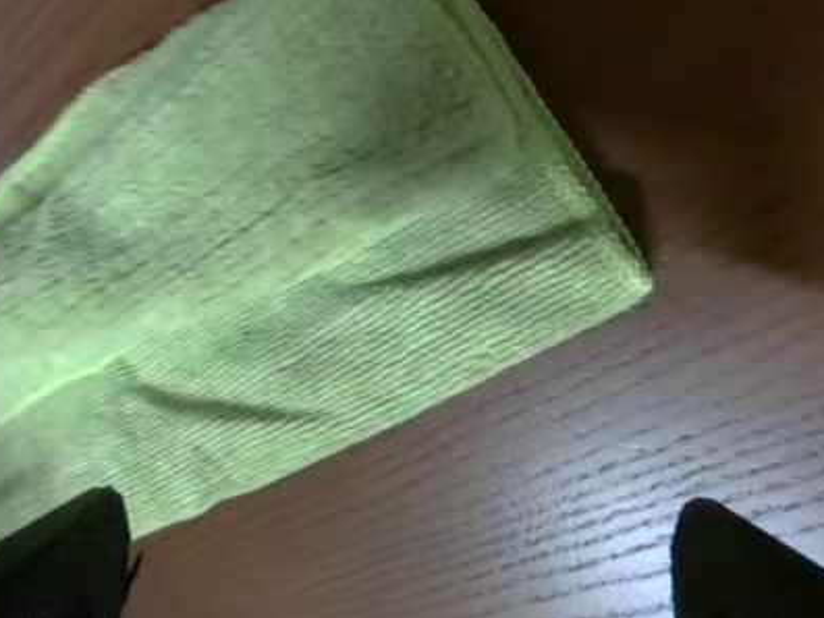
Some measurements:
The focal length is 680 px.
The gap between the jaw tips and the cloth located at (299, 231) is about 87 millimeters.
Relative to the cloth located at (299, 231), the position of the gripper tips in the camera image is lower.
